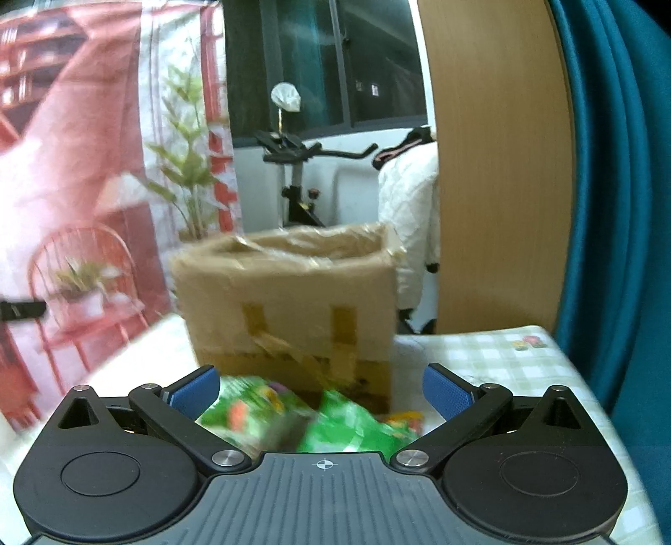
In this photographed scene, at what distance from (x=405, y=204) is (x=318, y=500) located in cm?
91.6

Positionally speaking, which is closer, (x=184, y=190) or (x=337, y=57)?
(x=184, y=190)

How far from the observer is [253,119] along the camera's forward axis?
5.790 ft

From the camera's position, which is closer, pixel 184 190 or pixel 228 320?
pixel 228 320

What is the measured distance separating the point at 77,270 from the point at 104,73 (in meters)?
0.73

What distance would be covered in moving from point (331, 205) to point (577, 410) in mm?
1737

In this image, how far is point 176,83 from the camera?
0.94 metres

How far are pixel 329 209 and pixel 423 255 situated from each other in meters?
0.92

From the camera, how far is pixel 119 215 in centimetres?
92.9

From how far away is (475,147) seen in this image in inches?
22.83

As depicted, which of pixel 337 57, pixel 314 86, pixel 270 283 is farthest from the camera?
pixel 314 86

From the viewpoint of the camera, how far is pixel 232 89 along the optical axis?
159.3 cm

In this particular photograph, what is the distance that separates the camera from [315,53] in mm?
1579

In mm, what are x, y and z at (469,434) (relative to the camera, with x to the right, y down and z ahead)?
(35, 34, 63)

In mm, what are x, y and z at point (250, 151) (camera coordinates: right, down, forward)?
(-435, -829, 1680)

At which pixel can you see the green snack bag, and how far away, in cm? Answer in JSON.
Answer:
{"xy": [344, 427], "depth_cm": 29.6}

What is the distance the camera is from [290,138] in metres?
1.45

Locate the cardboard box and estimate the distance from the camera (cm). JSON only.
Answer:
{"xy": [289, 294], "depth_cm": 37.0}

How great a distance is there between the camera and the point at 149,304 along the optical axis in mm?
1089
